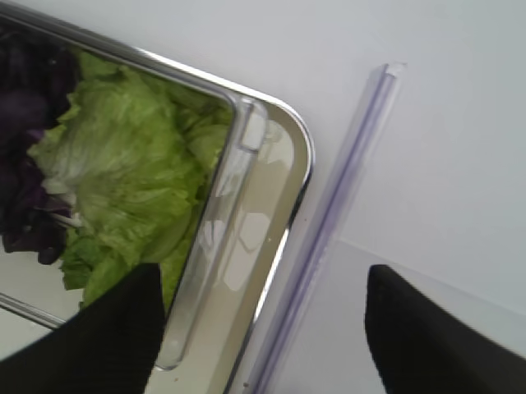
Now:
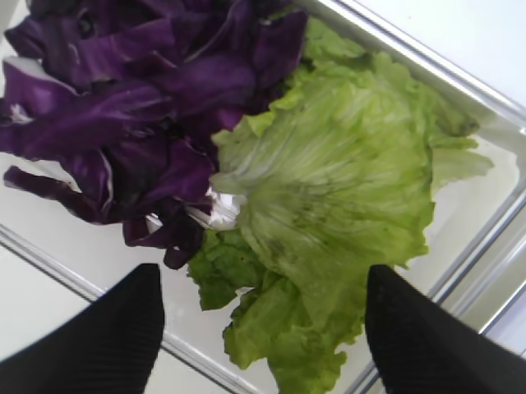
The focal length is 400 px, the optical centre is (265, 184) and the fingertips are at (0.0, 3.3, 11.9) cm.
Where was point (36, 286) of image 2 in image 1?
out of view
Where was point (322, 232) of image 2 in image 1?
[127, 206]
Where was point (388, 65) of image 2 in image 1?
[133, 73]
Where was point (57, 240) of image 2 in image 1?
out of view
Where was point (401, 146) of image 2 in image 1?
[162, 129]
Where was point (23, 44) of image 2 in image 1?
out of view
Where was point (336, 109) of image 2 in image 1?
[111, 112]
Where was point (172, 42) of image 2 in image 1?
out of view
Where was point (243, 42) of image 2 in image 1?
[33, 79]
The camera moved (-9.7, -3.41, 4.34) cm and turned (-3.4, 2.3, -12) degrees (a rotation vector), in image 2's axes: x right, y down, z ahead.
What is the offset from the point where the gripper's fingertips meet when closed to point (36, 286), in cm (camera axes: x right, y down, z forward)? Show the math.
Match in image 1: out of view, so can't triangulate
Estimated depth ≈ 21.1 cm
Right of the camera ≈ -11.9 cm
Down from the camera ≈ 5.3 cm
From the fingertips = (right, down, depth) - fingertips = (-11.9, 5.3, 21.1) - (0.0, 3.3, 11.9) = (-11.9, 2.0, 9.2) cm
Would closing now pinch that exact spot? no
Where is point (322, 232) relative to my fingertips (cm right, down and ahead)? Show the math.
Match in image 1: (127, 206)
Lens distortion: small
With the camera's turn undone = (127, 206) rotated by (3.4, -2.3, 12) degrees = (110, 151)
Shift in x = 110 - 322 = -212 px
Pixels from centre = 110 - 265 = -155 px
Depth = (focal length × move right - pixels from centre × move ahead) / shift = (400 × (-9.7) - (-155) × 4.34) / (-212) = (-3880 - (-672.7)) / (-212) = -3207.3 / (-212) = 15.1 cm
Right of the camera = (x - centre x) × depth / focal length = (322 - 265) × 15.1 / 400 = 2.2 cm
Down from the camera = (y - centre y) × depth / focal length = (232 - 184) × 15.1 / 400 = 1.8 cm
From the fingertips = (right, down, depth) - fingertips = (2.2, 1.8, 15.1) - (0.0, 3.3, 11.9) = (2.2, -1.5, 3.2) cm
Would closing now pinch that exact spot? no
